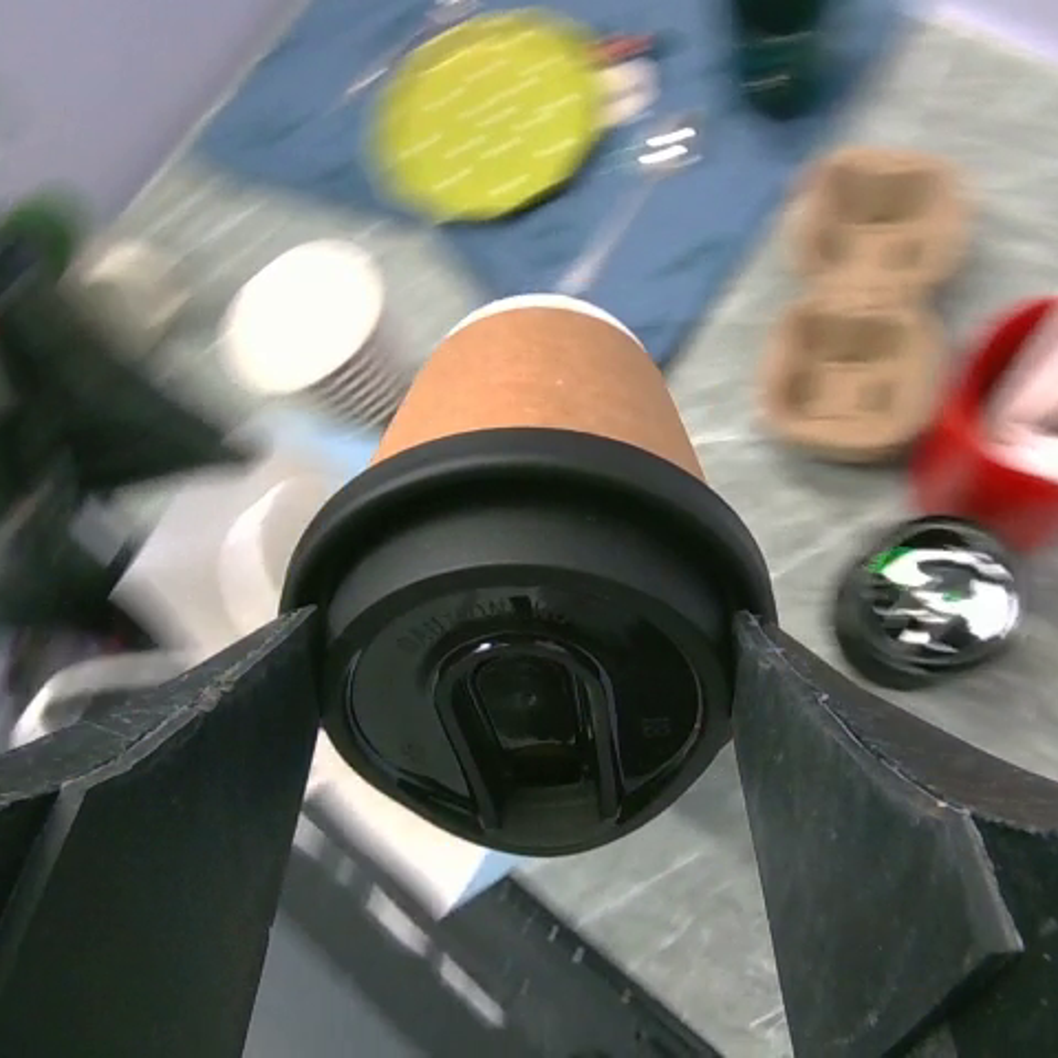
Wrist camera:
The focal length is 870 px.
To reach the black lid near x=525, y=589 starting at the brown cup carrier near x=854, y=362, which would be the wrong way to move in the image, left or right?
right
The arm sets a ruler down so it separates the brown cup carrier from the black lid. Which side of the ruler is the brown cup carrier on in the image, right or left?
right
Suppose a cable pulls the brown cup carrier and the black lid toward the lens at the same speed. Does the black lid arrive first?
yes
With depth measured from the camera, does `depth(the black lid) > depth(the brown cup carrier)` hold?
no
